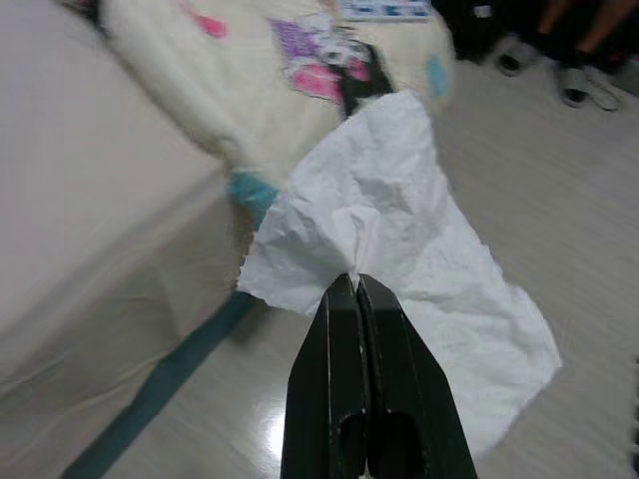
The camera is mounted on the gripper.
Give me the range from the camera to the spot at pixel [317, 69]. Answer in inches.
24.9in.

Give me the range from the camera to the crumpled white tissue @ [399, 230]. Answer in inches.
5.0in.

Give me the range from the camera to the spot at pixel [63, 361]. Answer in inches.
18.3in.

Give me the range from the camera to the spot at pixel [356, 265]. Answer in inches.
4.4in.

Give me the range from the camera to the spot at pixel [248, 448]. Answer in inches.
31.6in.

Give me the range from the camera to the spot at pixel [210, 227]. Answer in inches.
21.9in.

